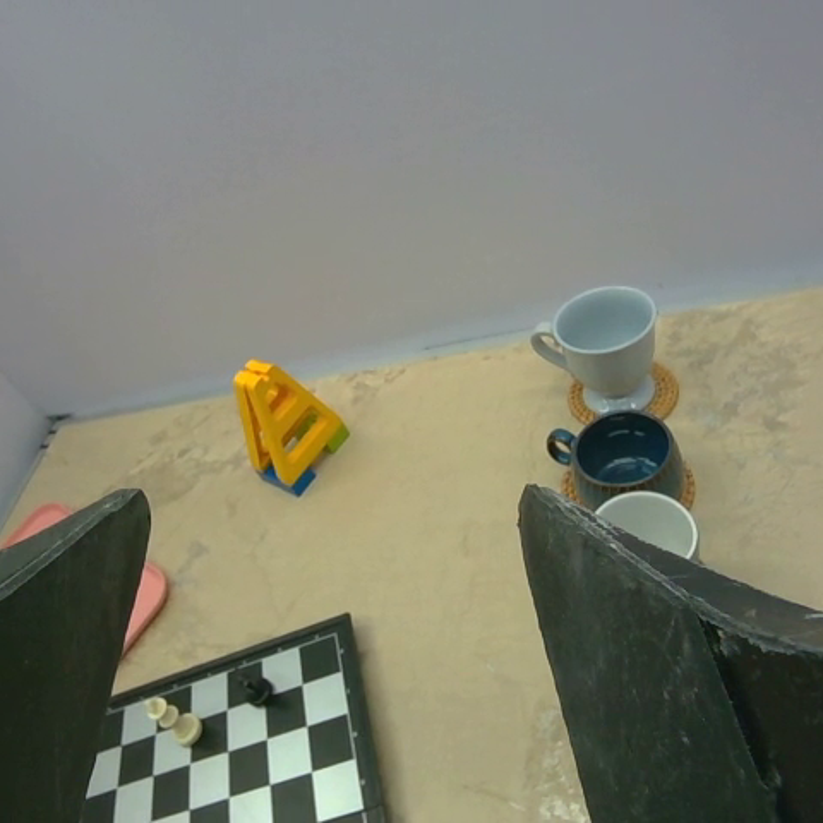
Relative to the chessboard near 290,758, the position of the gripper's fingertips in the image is higher.
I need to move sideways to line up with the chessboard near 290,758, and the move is 3 cm to the left.
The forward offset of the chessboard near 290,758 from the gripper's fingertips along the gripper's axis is 5 cm.
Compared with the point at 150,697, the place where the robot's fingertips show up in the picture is higher.
